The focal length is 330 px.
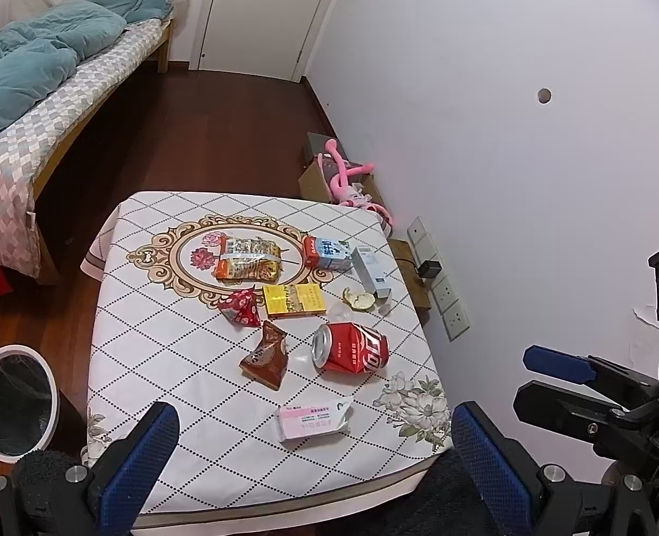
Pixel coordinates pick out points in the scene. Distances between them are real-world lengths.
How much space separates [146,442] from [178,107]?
2.010m

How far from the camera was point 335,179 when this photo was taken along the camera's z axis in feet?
4.213

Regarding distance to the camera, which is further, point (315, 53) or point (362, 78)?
point (315, 53)

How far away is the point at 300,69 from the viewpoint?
2302 millimetres

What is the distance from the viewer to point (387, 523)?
0.375m

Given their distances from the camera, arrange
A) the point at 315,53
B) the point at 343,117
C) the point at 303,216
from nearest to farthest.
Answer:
the point at 303,216 → the point at 343,117 → the point at 315,53

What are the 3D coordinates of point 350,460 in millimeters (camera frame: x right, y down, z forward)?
(31, 262, 394)

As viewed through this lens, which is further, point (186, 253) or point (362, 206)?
point (362, 206)

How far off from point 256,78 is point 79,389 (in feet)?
7.924

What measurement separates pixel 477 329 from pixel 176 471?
0.785 meters

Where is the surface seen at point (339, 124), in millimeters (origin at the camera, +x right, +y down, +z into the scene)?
(61, -809, 1717)

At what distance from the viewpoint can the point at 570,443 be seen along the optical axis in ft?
1.667

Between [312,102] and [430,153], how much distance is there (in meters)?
1.467

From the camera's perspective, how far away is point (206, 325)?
44.6 cm

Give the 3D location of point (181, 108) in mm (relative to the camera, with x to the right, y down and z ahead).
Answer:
(-839, -958, 1612)

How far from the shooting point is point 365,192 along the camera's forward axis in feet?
4.311

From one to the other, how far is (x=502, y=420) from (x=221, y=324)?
0.724 meters

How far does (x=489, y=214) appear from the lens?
0.804m

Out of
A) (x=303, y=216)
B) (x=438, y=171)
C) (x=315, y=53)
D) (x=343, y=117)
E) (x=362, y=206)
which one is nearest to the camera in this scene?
(x=303, y=216)

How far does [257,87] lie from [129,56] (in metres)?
1.187

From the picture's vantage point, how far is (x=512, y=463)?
0.216ft

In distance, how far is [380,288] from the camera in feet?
1.870
